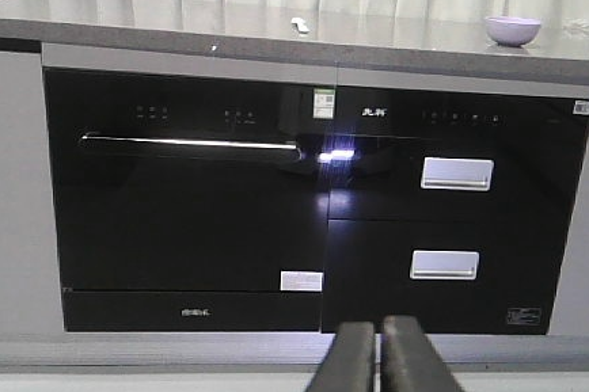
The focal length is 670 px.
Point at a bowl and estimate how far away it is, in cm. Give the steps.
Pixel: (510, 30)
Opposite edges: (487, 29), (537, 33)
Size in pixels = √((537 − 487)² + (33 − 29)²) = 50 px
True size ≈ 11.2 cm
Distance from the camera = focal length × true size / size in pixels = 670 × 11.2 / 50 = 150.1 cm
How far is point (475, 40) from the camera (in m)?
1.597
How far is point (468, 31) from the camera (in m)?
1.767
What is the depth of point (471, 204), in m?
1.563
